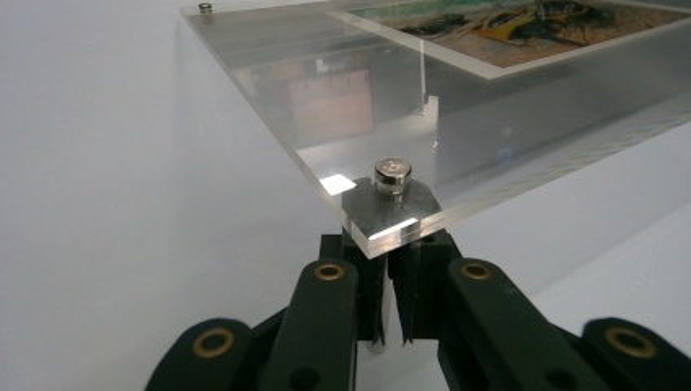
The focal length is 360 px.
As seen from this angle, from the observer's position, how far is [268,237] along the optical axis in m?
0.141

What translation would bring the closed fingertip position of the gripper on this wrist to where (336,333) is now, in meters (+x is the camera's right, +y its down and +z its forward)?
(-0.011, 0.014, -0.057)

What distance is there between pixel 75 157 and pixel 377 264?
0.497 feet

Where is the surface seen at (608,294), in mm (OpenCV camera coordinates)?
(105, 39, 140)

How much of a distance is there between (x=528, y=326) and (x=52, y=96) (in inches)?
9.01

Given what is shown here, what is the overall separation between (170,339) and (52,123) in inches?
5.07

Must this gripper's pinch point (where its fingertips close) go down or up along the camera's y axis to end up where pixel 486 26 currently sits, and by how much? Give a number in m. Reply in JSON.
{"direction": "up", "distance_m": 0.095}

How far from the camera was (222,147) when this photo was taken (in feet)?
0.555

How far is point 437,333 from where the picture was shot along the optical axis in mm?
80

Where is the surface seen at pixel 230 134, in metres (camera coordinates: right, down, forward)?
(-0.057, -0.030, 0.175)

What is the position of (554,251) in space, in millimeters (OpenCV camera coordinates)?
(89, 24, 150)

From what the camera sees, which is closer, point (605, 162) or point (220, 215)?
point (220, 215)

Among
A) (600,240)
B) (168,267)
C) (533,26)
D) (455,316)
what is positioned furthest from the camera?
(533,26)

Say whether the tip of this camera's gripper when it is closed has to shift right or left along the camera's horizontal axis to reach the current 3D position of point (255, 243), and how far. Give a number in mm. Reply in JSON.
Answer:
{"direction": "left", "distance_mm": 45}

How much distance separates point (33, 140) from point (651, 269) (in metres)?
0.278

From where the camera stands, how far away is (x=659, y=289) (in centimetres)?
14.3

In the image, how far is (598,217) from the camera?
0.164 m

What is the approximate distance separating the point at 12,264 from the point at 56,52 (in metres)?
0.142

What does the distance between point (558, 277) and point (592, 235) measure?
0.033m

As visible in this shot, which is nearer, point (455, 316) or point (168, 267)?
point (455, 316)

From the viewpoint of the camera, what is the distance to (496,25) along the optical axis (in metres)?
0.184

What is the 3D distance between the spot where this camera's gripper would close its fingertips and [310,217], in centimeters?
4.3

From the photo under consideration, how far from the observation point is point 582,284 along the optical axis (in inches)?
5.56

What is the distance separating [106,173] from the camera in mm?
153

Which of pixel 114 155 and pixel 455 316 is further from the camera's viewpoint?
pixel 114 155

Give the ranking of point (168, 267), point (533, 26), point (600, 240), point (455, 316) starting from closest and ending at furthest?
point (455, 316)
point (168, 267)
point (600, 240)
point (533, 26)

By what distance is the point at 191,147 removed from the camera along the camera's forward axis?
0.548 feet
